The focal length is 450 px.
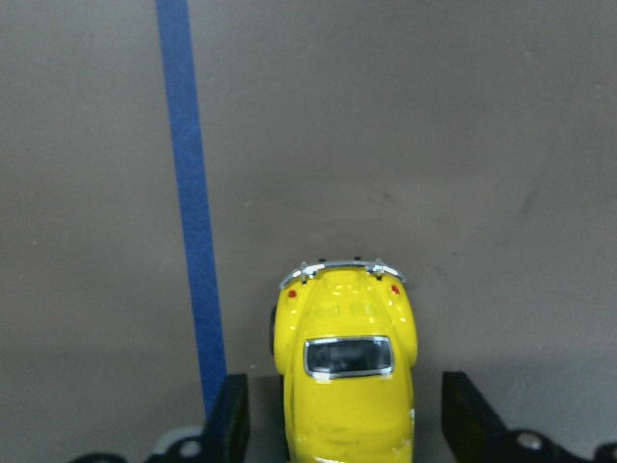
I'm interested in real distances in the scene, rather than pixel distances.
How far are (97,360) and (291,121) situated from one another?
0.11 m

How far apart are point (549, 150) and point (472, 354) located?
0.08m

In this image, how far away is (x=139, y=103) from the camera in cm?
14.8

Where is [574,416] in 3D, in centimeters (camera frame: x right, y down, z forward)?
(9.9, 7.1, 16.8)

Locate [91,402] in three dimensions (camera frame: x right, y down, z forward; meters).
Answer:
(-0.085, 0.066, 0.170)

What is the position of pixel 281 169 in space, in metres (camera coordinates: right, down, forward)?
(-0.011, -0.020, 0.152)

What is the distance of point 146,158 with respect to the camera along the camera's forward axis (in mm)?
152

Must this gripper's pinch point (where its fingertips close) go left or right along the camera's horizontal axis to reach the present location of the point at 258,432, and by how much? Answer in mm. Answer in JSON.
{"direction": "left", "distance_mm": 25}

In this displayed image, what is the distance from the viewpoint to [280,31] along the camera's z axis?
0.14m

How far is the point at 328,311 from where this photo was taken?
13.4cm

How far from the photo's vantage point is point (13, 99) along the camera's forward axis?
0.487 feet

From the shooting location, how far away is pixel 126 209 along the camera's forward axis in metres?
0.15

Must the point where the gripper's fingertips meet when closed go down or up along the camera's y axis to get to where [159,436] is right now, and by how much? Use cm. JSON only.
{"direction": "down", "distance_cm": 2.0}

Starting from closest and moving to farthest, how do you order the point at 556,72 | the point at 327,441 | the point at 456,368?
the point at 327,441 < the point at 556,72 < the point at 456,368

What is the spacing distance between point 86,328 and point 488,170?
15.4 centimetres

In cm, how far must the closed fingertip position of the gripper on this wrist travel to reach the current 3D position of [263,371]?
3.1

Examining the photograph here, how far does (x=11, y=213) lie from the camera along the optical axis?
0.511ft

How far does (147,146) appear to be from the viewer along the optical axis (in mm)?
151

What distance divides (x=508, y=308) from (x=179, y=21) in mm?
149

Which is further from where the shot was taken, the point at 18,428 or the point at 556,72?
the point at 18,428

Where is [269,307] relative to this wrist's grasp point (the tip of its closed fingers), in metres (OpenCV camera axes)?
(-0.027, -0.032, 0.002)

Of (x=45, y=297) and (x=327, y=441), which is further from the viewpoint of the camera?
(x=45, y=297)

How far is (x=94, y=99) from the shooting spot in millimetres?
148

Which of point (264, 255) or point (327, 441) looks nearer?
point (327, 441)

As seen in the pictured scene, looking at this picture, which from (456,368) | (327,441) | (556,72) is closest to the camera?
(327,441)

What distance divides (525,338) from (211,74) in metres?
0.14

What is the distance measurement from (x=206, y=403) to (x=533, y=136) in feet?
0.50
